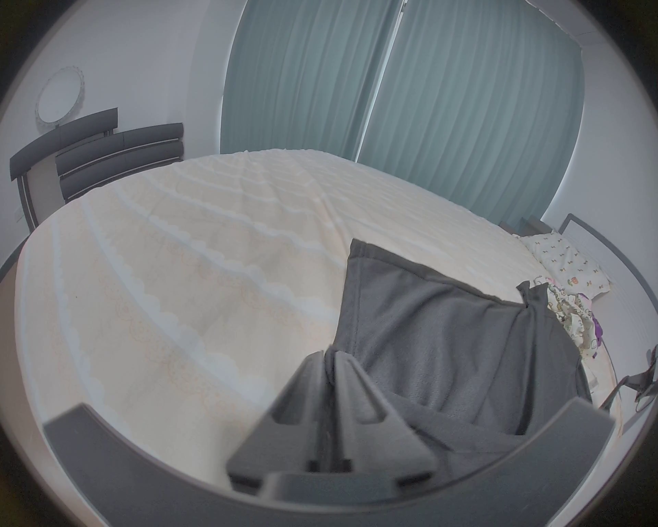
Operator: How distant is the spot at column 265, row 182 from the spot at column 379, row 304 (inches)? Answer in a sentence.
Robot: The Euclidean distance from the spot at column 379, row 304 to the spot at column 265, row 182 measures 13.7 inches.
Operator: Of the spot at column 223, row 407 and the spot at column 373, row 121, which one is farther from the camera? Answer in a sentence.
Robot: Out of the spot at column 373, row 121 and the spot at column 223, row 407, the one further from the camera is the spot at column 373, row 121.
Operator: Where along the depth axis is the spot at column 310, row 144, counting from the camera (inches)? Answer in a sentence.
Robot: The estimated depth of the spot at column 310, row 144 from the camera is 54.7 inches.
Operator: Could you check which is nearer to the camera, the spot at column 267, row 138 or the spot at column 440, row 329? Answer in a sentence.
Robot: The spot at column 267, row 138 and the spot at column 440, row 329 differ in depth, and the closer of them is the spot at column 440, row 329.
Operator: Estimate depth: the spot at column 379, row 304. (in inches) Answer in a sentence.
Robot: The spot at column 379, row 304 appears at a camera distance of 5.9 inches.
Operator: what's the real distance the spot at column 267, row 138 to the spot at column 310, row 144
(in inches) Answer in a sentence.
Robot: The distance of the spot at column 267, row 138 from the spot at column 310, row 144 is about 18.8 inches.
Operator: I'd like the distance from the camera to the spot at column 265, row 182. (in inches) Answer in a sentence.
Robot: Relative to the camera, the spot at column 265, row 182 sits at a depth of 14.0 inches.
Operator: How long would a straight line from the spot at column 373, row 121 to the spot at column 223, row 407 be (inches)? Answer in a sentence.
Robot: The vector from the spot at column 373, row 121 to the spot at column 223, row 407 has a length of 64.3 inches.
